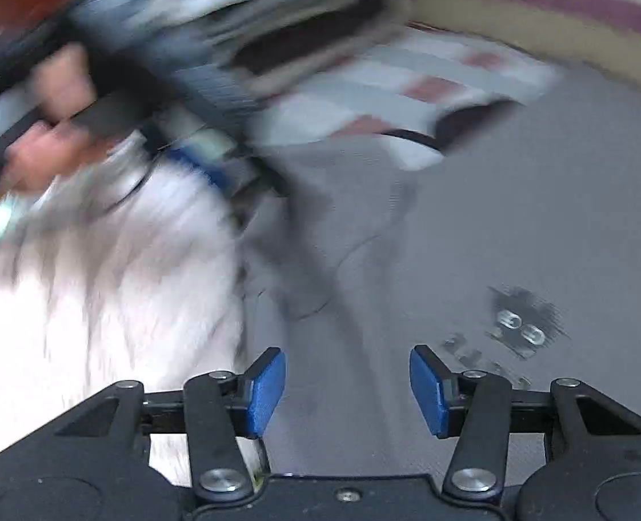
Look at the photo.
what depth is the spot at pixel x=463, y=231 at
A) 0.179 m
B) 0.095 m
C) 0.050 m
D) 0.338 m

D

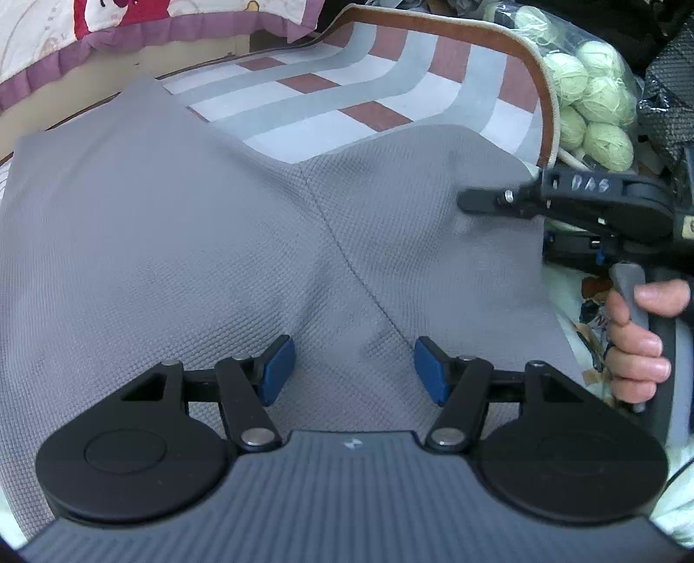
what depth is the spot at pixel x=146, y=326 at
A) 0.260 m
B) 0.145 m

B

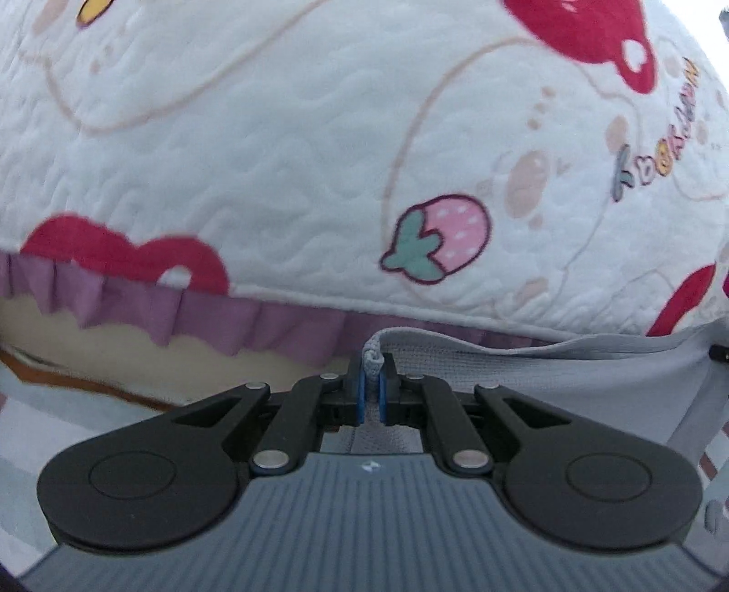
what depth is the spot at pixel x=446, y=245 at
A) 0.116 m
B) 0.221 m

B

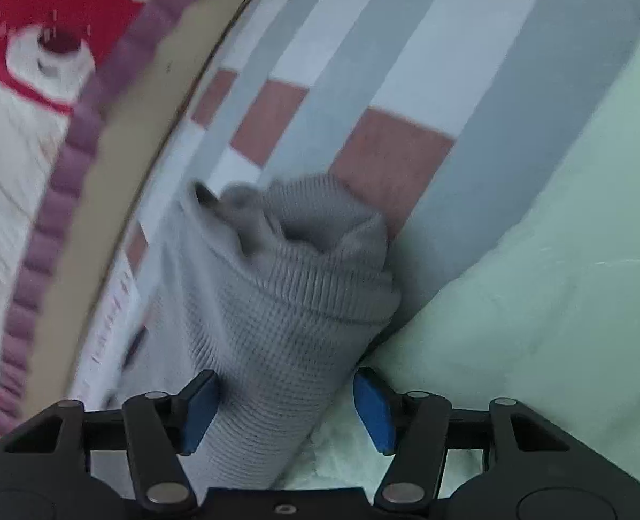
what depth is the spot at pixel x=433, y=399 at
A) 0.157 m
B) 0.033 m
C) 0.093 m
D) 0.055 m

C

